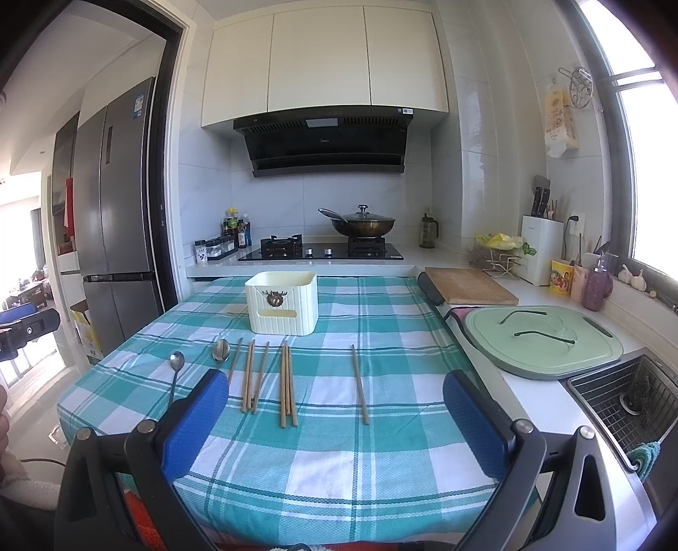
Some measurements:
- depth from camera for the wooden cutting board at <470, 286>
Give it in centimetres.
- 68.1 centimetres
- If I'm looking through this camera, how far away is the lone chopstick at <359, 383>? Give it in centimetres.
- 44.0 centimetres
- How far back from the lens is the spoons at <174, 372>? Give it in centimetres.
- 45.0 centimetres
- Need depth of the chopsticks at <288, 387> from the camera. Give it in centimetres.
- 42.6 centimetres
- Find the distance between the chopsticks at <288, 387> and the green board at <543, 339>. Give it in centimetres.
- 49.0 centimetres
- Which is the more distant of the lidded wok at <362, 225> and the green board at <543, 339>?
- The lidded wok
